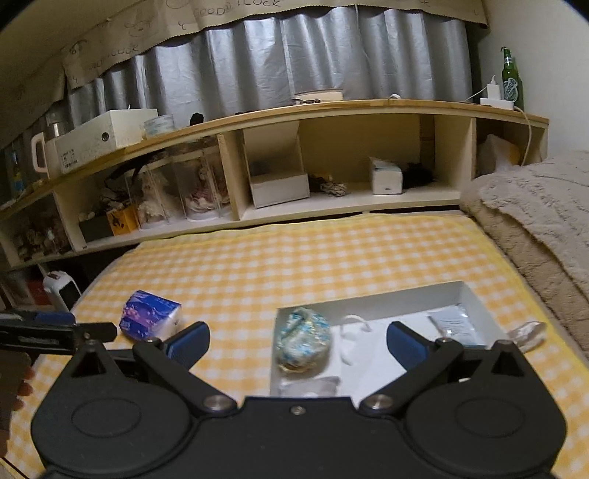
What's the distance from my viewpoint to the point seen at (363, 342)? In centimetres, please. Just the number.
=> 38.4
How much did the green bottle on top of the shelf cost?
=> I can't tell the bottle's price from the photo.
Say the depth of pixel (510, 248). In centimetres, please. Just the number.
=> 46.8
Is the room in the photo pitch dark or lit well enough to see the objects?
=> Lit well enough
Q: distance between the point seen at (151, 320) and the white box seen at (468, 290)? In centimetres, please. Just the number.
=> 52.2
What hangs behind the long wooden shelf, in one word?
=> Curtains
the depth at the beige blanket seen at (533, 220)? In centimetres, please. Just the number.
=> 39.0
